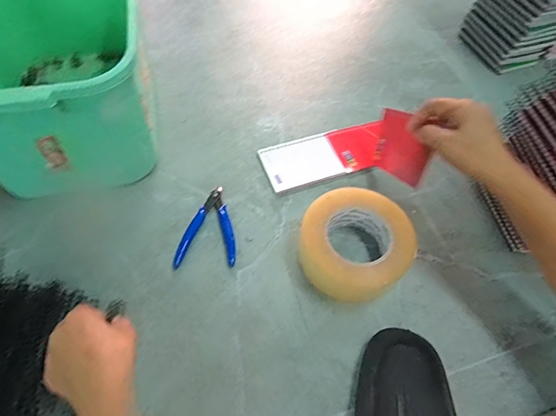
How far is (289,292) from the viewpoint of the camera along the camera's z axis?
45.9 centimetres

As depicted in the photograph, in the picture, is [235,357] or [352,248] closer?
[235,357]

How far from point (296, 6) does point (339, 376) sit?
0.71 metres

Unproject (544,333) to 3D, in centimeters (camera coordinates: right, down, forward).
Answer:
(31.5, 14.8, 44.8)

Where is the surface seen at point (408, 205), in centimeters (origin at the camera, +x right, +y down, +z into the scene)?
(18.1, -0.4, 52.8)

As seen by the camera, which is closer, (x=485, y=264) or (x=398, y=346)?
(x=398, y=346)

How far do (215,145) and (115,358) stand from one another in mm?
336

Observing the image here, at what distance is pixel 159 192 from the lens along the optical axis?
527 millimetres

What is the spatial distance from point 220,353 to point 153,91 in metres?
0.44

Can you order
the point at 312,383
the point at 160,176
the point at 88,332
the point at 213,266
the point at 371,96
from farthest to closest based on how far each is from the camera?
the point at 371,96 → the point at 160,176 → the point at 213,266 → the point at 312,383 → the point at 88,332

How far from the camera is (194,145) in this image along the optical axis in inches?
22.54

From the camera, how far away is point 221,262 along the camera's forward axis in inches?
18.64

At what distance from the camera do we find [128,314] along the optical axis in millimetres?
435

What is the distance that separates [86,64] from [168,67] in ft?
0.48

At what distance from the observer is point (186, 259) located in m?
0.47

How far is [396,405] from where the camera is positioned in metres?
0.39

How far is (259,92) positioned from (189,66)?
0.14 meters

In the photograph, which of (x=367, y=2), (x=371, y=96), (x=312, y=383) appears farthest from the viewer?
(x=367, y=2)

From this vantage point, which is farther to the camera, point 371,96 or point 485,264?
point 371,96

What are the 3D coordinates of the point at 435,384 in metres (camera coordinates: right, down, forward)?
(0.164, 0.183, 0.395)

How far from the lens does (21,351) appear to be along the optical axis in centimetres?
40.0

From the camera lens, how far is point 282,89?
64.8 cm

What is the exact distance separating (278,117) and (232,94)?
95 mm
